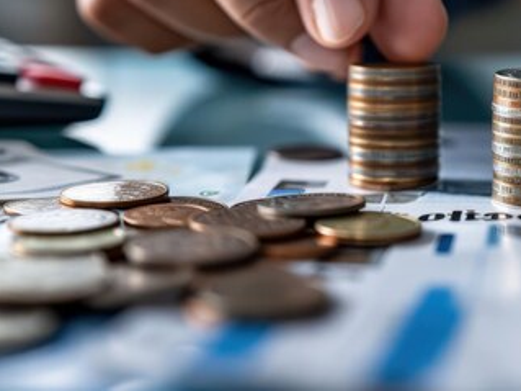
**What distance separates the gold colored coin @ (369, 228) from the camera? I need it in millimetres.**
346

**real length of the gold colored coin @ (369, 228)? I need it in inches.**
0.8

